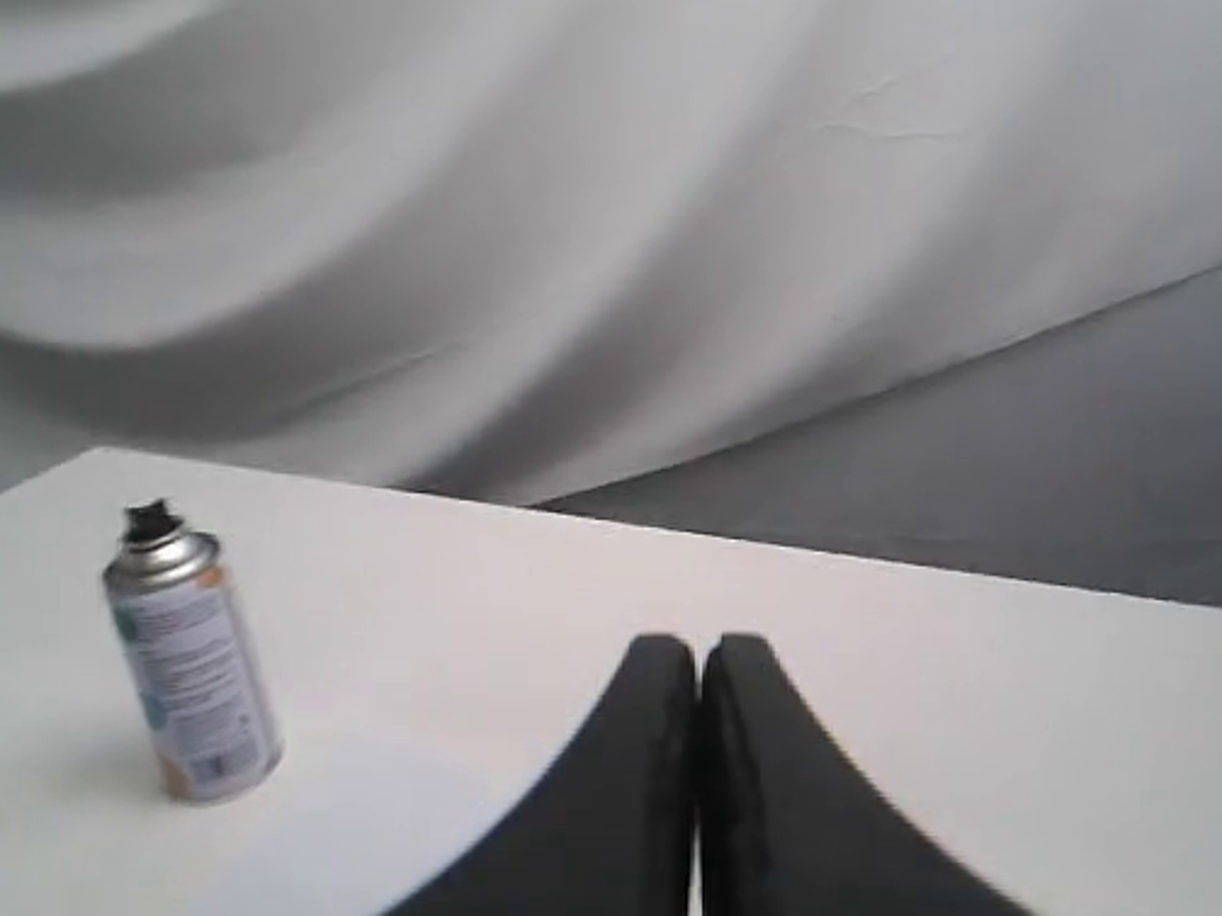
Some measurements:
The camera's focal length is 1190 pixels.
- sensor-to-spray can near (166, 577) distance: 0.62 metres
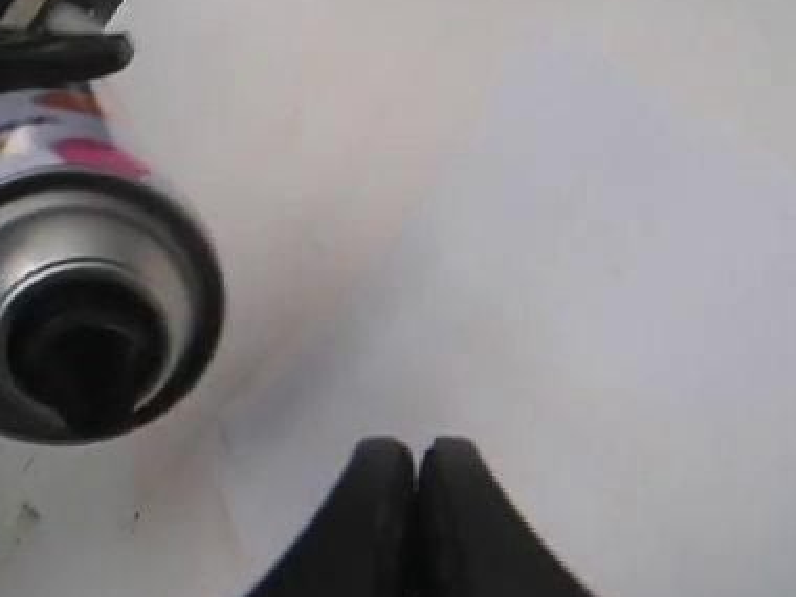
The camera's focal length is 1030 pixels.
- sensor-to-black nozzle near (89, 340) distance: 0.20 metres
